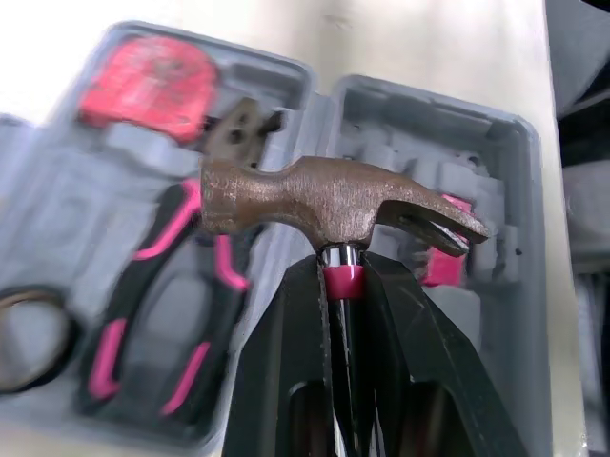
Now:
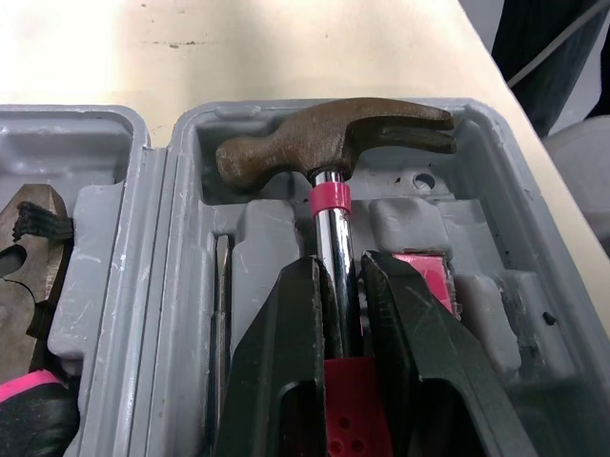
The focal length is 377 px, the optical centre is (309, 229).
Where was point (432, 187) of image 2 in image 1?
[477, 166]
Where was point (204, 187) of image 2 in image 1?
[342, 126]
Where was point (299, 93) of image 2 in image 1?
[408, 79]
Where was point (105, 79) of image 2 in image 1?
[281, 34]
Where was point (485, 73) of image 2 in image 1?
[543, 98]
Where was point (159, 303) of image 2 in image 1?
hidden
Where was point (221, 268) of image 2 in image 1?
hidden
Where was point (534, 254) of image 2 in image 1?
[523, 218]
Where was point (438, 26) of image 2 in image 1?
[522, 52]
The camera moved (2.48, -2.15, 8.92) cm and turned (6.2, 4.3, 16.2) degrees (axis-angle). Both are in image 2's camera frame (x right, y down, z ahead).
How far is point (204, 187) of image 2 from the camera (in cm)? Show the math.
In image 1: (342, 126)
Lens distortion: small
With the camera's turn undone = (342, 126) rotated by (-6.2, -4.3, -16.2) degrees = (290, 167)
Disparity in x = 290 - 204 = 86 px
Pixels from centre = 290 - 309 = -19 px
Depth = (focal length * move right - pixels from centre * move ahead) / disparity = (377 * 2.48 - (-19) * 8.92) / 86 = (934.96 - (-169.48)) / 86 = 1104.44 / 86 = 12.8 cm
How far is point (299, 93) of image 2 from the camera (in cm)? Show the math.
In image 1: (408, 79)
Lens distortion: small
With the camera's turn undone = (408, 79) rotated by (-6.2, -4.3, -16.2) degrees = (338, 109)
Disparity in x = 338 - 299 = 39 px
Pixels from centre = 338 - 309 = 29 px
Depth = (focal length * move right - pixels from centre * move ahead) / disparity = (377 * 2.48 - 29 * 8.92) / 39 = (934.96 - 258.68) / 39 = 676.28 / 39 = 17.3 cm
